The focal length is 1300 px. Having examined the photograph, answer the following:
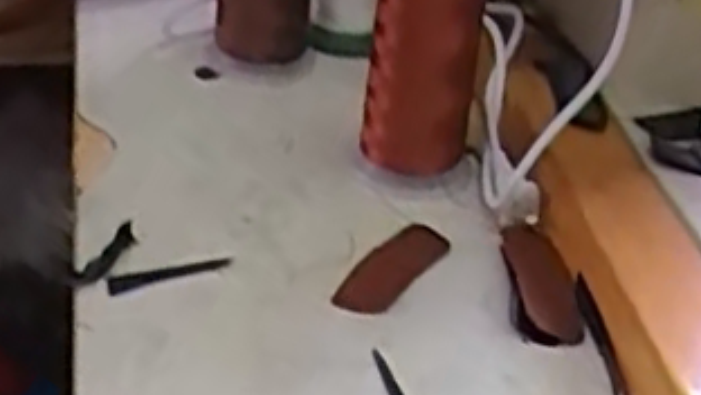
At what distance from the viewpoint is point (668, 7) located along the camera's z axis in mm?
628

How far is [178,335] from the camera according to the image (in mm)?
519

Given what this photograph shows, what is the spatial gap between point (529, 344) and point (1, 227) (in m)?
0.799

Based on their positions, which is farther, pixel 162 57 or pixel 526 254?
pixel 162 57

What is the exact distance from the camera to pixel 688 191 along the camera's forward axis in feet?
2.029

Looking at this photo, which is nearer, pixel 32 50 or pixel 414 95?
pixel 414 95

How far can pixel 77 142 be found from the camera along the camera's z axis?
63.0cm

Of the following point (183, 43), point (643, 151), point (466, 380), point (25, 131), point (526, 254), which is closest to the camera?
point (466, 380)

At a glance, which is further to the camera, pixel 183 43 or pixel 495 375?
pixel 183 43

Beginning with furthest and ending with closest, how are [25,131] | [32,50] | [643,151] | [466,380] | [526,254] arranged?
[25,131] > [32,50] > [643,151] > [526,254] > [466,380]

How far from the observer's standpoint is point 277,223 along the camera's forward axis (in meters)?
0.576

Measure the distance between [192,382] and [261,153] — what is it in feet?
0.535

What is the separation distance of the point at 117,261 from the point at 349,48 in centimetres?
23.7

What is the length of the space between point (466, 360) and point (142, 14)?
1.012ft

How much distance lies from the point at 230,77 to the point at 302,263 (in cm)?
16.5

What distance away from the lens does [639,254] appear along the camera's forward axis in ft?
1.818

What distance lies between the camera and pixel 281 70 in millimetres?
685

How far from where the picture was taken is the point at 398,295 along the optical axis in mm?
546

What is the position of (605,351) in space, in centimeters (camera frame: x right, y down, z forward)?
(10.3, 6.2, 52.5)

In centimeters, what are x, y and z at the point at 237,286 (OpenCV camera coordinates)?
(-4.7, 3.7, 54.3)

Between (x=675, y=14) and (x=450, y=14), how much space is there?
5.10 inches

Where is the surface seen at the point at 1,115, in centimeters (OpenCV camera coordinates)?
(-33.0, -7.7, 123.6)

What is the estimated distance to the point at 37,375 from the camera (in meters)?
1.181
